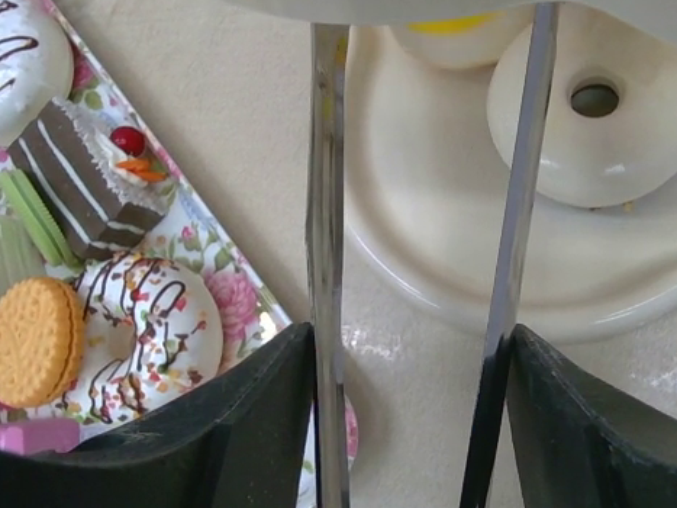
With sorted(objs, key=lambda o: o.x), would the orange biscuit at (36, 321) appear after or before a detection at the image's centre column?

before

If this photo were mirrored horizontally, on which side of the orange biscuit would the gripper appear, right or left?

left

